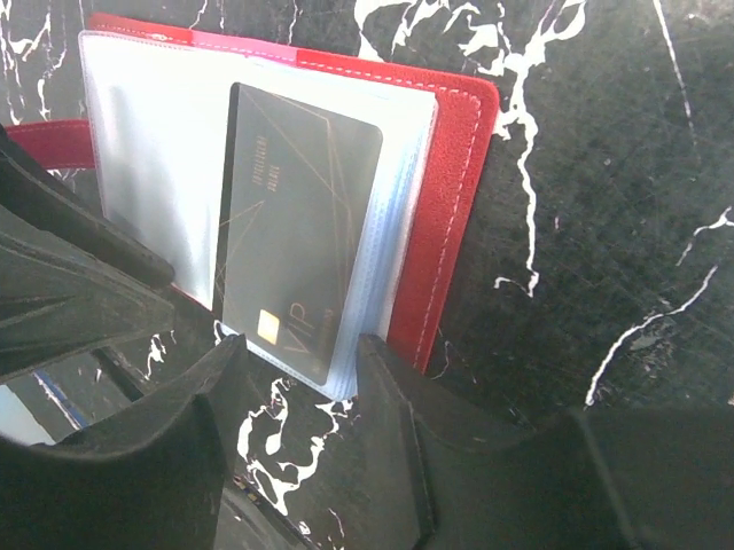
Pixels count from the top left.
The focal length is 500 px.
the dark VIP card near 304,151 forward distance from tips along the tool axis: 0.040 m.
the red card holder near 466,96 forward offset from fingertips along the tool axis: 0.029 m.
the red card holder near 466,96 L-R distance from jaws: 0.041 m to the right.
